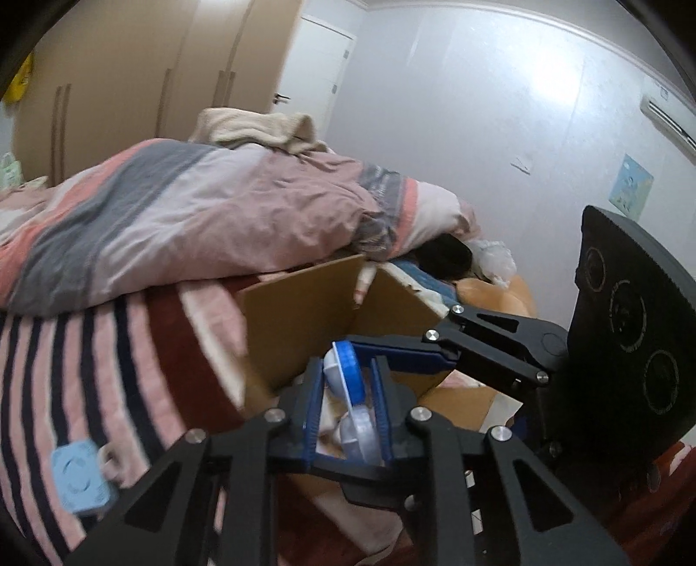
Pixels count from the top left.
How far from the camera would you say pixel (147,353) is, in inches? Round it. 11 inches from the camera.
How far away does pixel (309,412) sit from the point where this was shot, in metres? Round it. It's roughly 0.09 metres from the lens.
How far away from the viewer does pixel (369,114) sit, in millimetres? Somewhere near 2244 millimetres.
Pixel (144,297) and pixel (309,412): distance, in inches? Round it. Estimated: 17 inches.
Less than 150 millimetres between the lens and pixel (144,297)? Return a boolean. false
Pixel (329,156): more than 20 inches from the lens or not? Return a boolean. true
